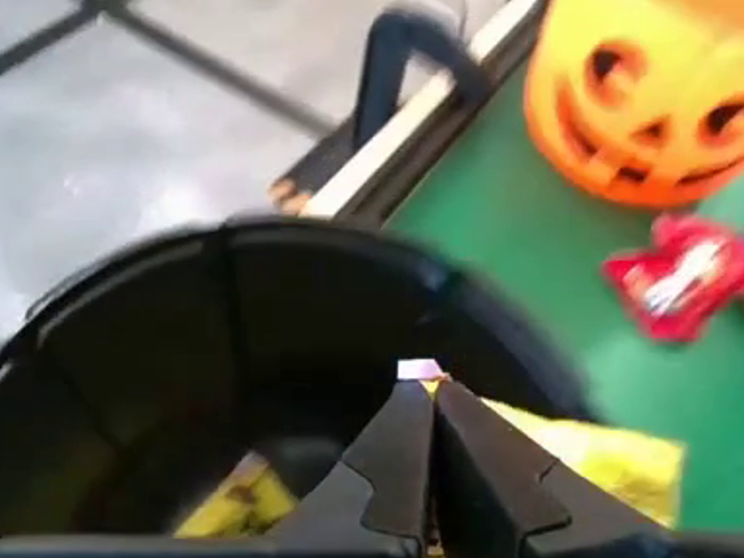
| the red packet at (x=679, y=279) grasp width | 7.4 cm |
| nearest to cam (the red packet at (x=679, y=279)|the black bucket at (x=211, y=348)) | the black bucket |
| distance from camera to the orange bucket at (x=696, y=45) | 29.2 cm |
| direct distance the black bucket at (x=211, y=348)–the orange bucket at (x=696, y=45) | 26.0 cm |
